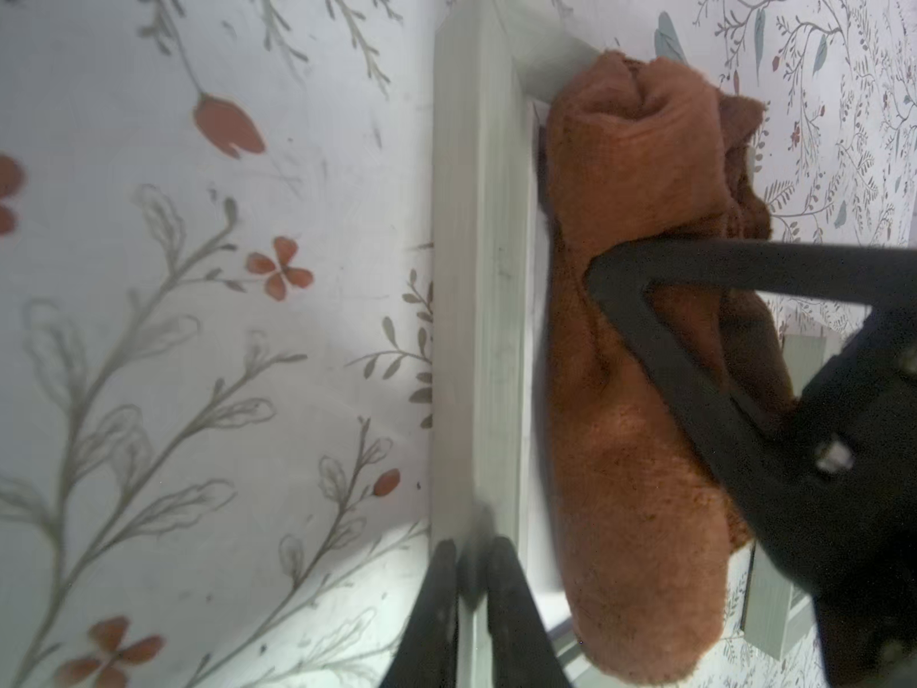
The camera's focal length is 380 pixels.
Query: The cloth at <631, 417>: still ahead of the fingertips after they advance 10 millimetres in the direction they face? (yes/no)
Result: yes
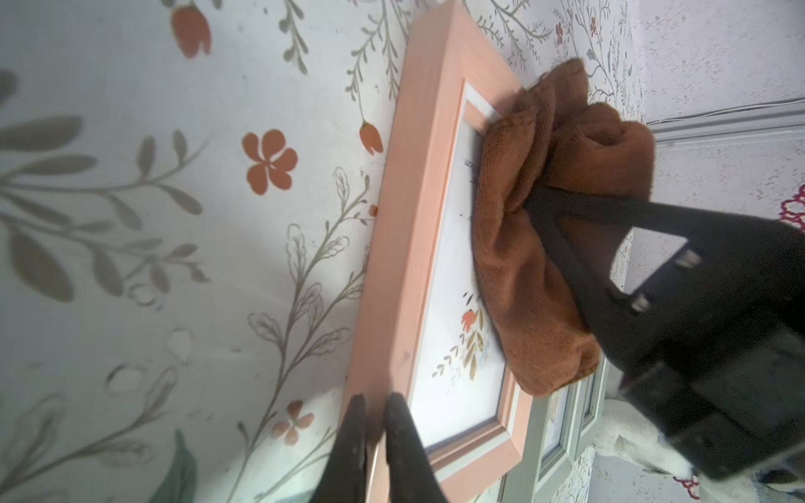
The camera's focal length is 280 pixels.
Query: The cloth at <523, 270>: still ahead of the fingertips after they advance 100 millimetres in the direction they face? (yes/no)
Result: no
